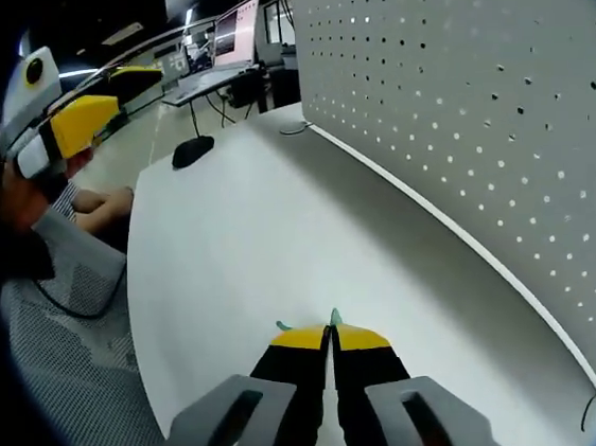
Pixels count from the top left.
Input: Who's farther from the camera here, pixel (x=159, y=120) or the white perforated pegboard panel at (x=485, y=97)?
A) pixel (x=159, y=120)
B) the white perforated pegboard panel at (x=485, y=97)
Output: A) pixel (x=159, y=120)
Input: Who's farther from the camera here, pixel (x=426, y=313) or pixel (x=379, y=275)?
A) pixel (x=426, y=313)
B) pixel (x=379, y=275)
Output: B) pixel (x=379, y=275)
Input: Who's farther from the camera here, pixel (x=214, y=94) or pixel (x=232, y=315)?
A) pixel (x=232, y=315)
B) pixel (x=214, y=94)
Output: B) pixel (x=214, y=94)
